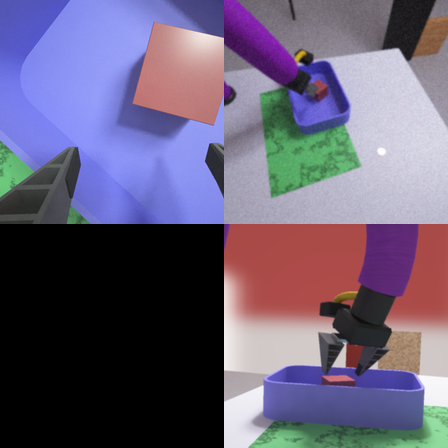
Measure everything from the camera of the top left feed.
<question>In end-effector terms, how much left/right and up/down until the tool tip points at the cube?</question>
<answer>right by 2.6 cm / up by 3.2 cm</answer>
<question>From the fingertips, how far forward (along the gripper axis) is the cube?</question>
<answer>3.1 cm</answer>
